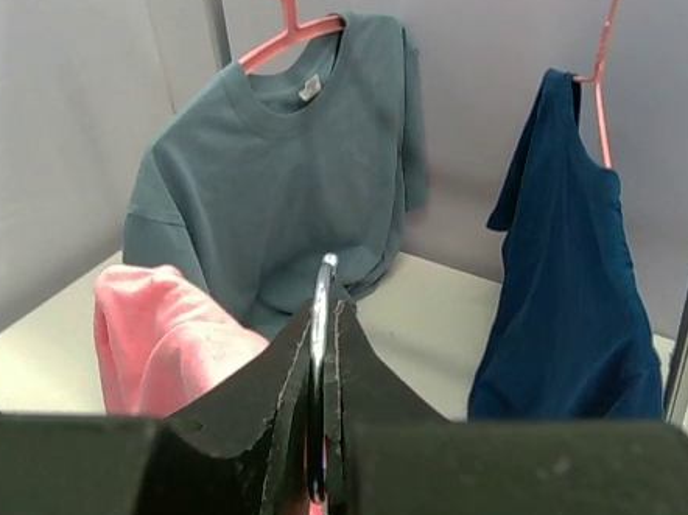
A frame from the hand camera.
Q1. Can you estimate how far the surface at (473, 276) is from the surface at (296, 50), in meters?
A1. 0.441

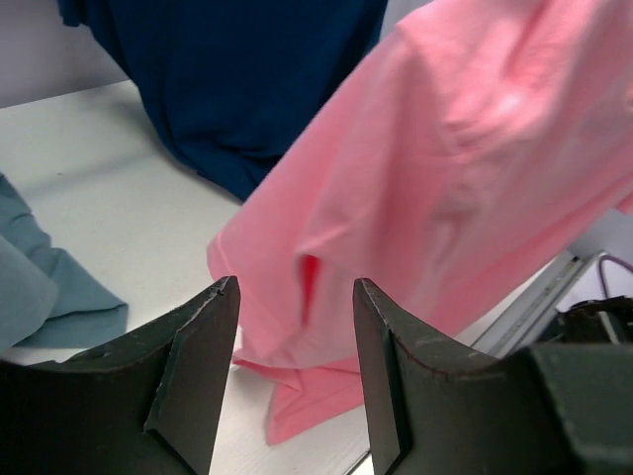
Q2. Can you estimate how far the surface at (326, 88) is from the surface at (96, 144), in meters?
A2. 0.373

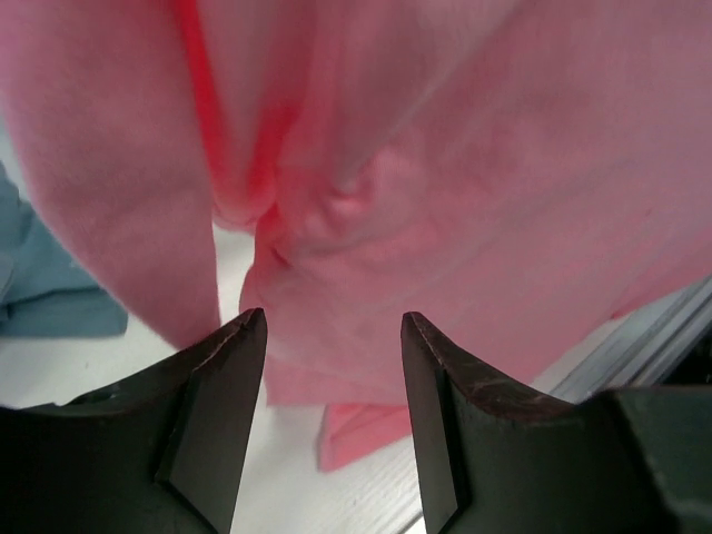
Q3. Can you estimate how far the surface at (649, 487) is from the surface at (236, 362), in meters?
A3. 0.096

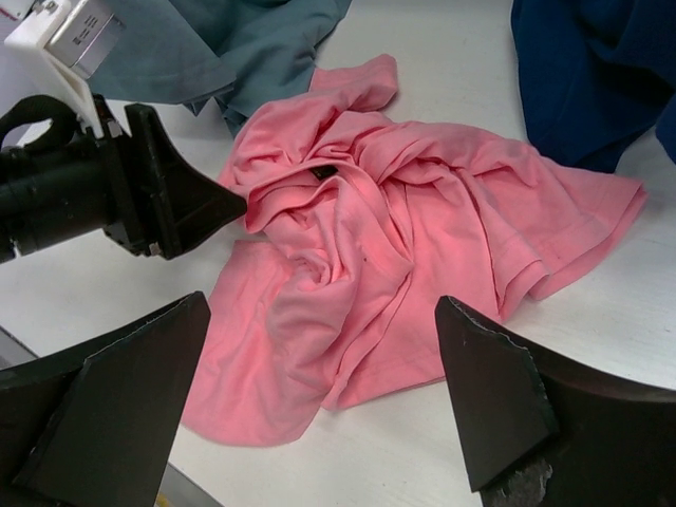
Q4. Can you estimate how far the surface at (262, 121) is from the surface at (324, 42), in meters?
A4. 0.176

